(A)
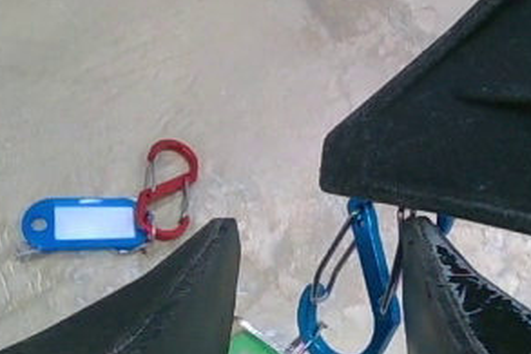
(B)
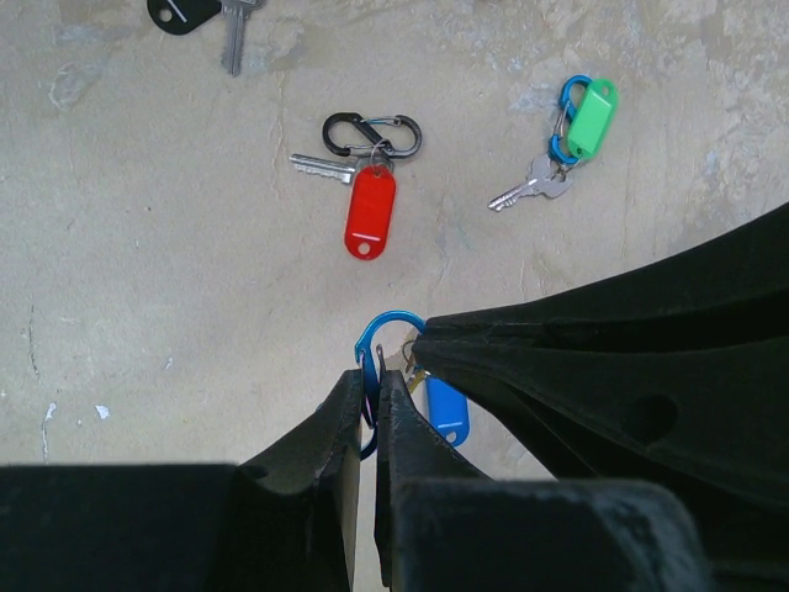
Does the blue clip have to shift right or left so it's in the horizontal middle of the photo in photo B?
left
